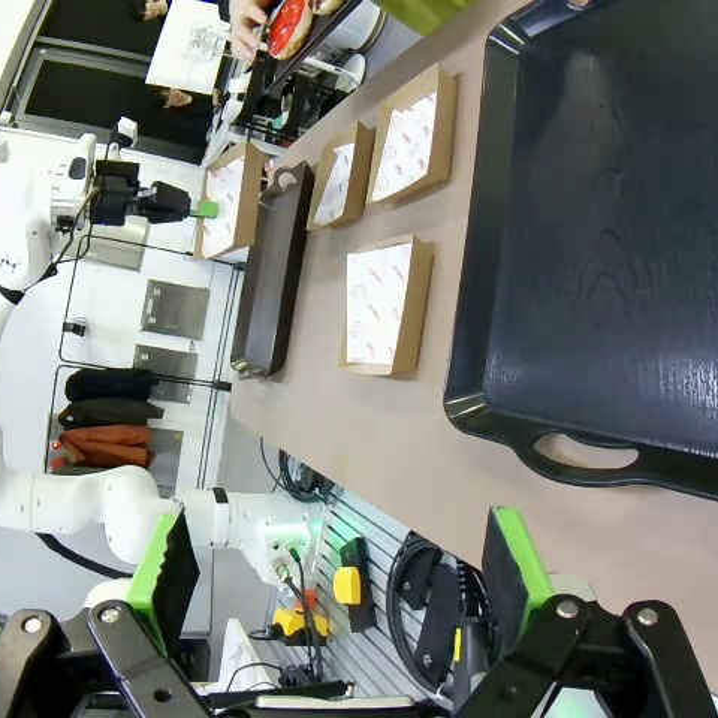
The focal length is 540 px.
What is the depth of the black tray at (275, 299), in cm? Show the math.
Physical size: about 40.0 cm
Edges: (254, 375), (290, 168)
Size in the image = sqrt((290 - 254)^2 + (375 - 168)^2) = 210 px
Depth = focal length * physical size / size in the image = 540 * 40.0 / 210 = 102.9 cm
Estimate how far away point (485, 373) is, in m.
0.43
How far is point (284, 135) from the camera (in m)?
2.92
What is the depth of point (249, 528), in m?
1.00
